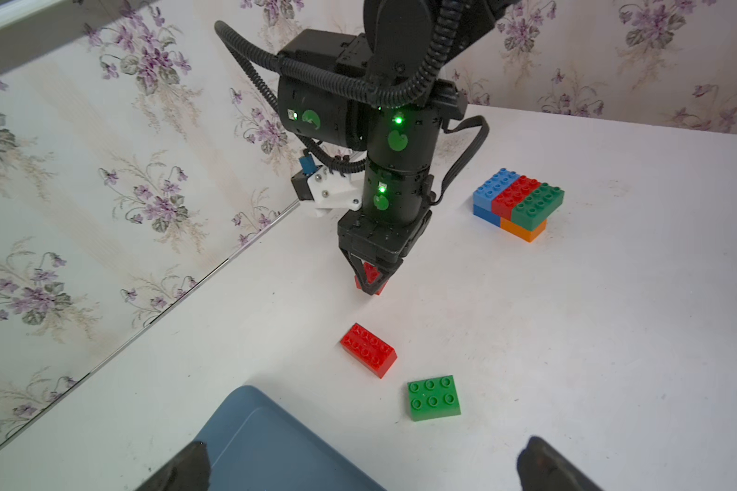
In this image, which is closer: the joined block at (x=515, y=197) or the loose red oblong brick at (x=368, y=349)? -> The loose red oblong brick.
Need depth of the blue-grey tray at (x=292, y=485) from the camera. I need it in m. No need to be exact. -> About 0.32 meters.
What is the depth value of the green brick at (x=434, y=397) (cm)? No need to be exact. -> About 31 centimeters.
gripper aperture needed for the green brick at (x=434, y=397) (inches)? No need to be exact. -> About 2 inches.
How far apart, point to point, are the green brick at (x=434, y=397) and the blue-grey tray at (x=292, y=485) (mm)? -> About 166 millimeters.
